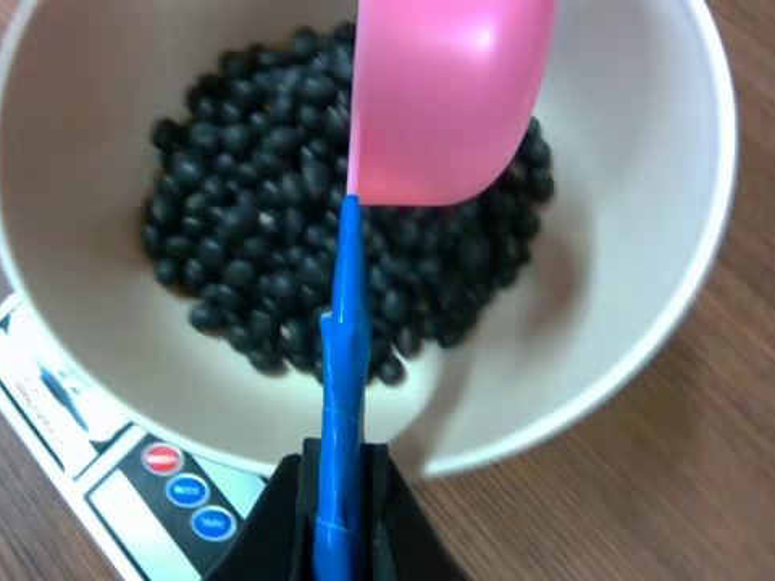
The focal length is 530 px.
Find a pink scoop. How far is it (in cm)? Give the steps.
Location: (449, 54)
Edges: (352, 102), (533, 102)
Size in pixels = 533 - 352 = 181 px
Physical size ≈ 3.2 cm
Distance from the camera = focal length · physical size / size in pixels = 530 · 3.2 / 181 = 9.4 cm
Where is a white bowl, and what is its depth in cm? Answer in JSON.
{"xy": [100, 62], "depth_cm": 15.2}
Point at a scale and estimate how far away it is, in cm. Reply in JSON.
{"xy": [162, 502], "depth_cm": 18.1}
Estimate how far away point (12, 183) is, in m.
0.129
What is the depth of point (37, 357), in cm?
19.8
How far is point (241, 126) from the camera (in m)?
0.163
